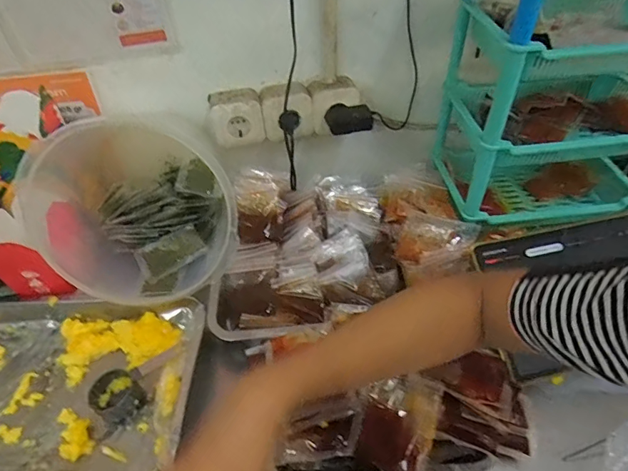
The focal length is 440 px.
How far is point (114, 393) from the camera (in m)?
0.535
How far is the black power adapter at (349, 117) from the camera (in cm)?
72.4
